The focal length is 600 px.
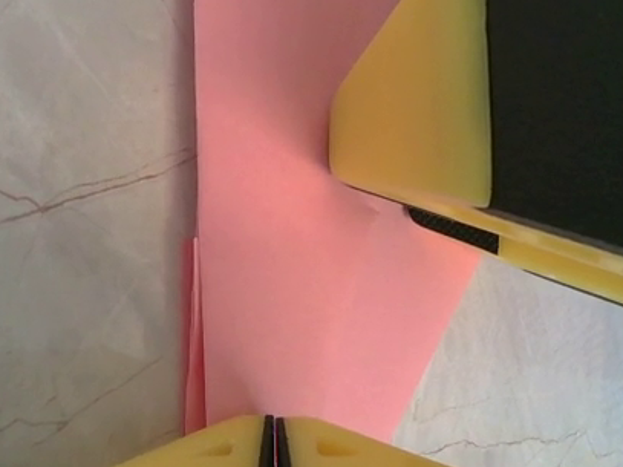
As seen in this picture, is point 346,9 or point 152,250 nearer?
point 152,250

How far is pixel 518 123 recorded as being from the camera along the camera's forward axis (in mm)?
70

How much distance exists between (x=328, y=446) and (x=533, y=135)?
0.047 metres

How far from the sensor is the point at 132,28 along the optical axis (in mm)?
85

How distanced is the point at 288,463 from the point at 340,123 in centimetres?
5.6

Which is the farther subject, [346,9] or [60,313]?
[346,9]

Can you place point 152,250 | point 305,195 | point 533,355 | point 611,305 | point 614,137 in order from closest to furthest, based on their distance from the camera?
point 614,137 → point 152,250 → point 305,195 → point 533,355 → point 611,305

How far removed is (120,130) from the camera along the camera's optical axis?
8.4 centimetres

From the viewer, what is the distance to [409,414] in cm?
13.7

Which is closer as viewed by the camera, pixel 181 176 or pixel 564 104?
pixel 564 104

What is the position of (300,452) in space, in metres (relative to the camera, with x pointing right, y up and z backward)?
(-0.001, -0.028, -0.076)

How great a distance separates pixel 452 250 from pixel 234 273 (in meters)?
0.066

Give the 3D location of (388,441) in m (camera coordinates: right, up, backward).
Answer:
(0.016, -0.045, -0.131)

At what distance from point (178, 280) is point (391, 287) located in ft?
0.177

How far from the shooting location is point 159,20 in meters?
0.089

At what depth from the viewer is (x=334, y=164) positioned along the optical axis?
0.106 metres

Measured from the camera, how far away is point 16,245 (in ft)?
0.244

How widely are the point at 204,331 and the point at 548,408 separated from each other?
5.31 inches

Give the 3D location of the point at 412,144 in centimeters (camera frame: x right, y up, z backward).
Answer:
(1.3, 1.2, -8.1)

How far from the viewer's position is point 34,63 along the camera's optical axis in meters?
0.075

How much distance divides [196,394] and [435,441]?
0.237ft

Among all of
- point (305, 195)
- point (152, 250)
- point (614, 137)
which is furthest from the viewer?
point (305, 195)

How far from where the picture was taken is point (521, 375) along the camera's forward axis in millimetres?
175
